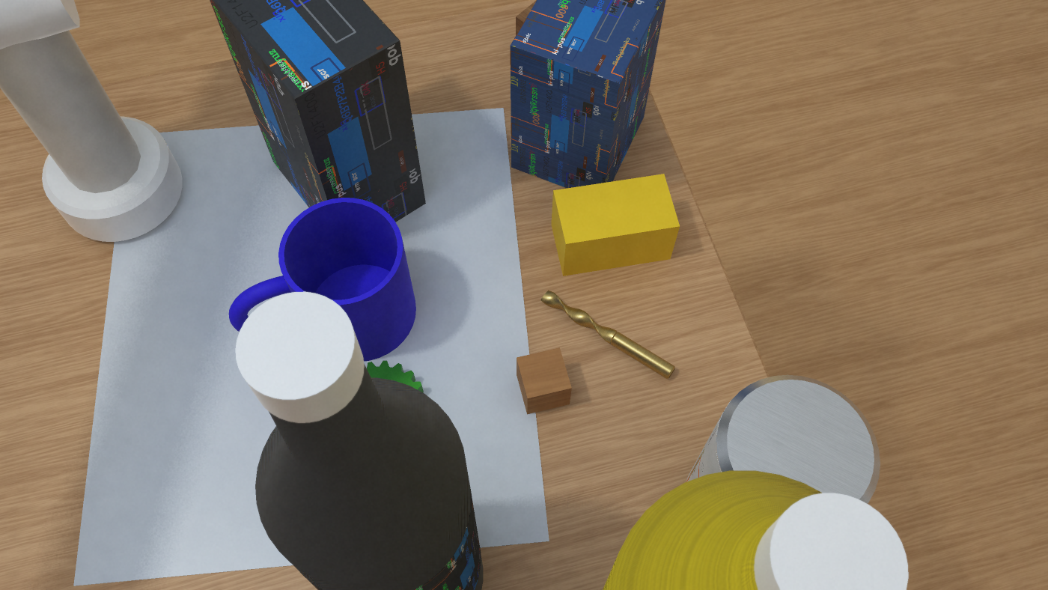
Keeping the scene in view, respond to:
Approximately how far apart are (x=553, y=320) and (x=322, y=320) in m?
0.342

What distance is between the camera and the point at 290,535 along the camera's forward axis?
0.320 metres

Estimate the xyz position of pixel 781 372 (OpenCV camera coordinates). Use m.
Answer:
(0.385, 0.116, 1.426)

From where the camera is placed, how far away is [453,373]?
562 mm

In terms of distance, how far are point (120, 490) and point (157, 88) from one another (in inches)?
11.19

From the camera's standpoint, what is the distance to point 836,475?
0.423 m

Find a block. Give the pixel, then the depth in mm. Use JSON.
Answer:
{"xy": [614, 224], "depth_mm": 565}

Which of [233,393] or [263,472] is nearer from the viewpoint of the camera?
[263,472]

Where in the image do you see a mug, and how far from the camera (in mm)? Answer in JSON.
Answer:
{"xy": [344, 268], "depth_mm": 590}

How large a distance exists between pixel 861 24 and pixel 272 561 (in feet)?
5.172

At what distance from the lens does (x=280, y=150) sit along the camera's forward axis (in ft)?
1.905

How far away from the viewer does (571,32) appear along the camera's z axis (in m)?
0.530

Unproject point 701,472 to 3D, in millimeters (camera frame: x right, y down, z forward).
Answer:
(87, 87, 468)

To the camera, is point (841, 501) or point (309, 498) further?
point (309, 498)

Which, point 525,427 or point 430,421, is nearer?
point 430,421

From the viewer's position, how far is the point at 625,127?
59.0 cm

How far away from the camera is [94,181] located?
56.8 cm

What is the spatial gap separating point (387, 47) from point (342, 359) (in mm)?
278

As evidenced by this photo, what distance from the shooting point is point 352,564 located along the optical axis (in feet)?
1.048
